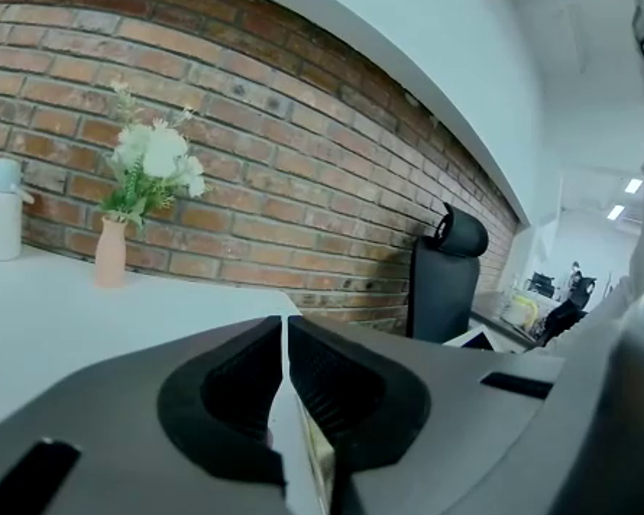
Point to the brick wall.
Answer:
(294, 162)
Locate a black chair and estimate the distance from the camera (cm).
Answer:
(450, 275), 79 centimeters
Need to know if the spot at (252, 232) is further from the camera than the spot at (442, 177).
Answer:
nope
How far is the spot at (230, 54) located from the spot at (117, 216)? Round it. Answer in a sentence.
Answer:
It's about 40 centimeters.
What is the true 3D distance from the spot at (363, 209) to the flowers seen at (148, 165)? Round it. Tell me briefly.
Answer:
Just about 57 centimeters.
